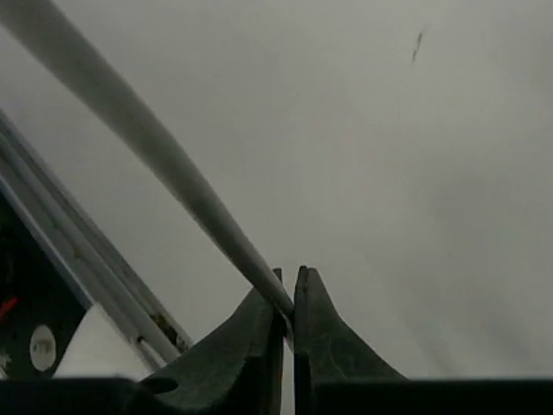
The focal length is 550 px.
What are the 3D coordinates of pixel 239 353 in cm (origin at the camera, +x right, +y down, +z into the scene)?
(-0.6, 2.4, 8.9)

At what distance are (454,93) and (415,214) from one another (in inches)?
2.05

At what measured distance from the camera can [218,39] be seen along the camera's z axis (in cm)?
31.2

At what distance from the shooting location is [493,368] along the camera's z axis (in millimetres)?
196

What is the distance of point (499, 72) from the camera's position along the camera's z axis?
20.9 cm

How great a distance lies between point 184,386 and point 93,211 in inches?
12.33

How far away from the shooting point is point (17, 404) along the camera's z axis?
0.111ft

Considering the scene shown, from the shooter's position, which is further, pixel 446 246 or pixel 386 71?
pixel 386 71

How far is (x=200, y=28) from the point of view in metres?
0.32

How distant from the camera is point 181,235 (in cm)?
31.1

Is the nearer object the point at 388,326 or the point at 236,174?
the point at 388,326

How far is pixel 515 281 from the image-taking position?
0.20 metres

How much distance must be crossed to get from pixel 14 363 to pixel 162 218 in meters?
0.17

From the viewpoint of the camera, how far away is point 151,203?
33.1 centimetres

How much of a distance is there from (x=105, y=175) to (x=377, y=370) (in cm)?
31.3

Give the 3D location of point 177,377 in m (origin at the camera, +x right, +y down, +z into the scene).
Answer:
(-0.014, 0.024, 0.079)

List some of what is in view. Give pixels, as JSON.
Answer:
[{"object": "cable", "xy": [75, 57]}]

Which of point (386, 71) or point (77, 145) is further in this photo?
point (77, 145)
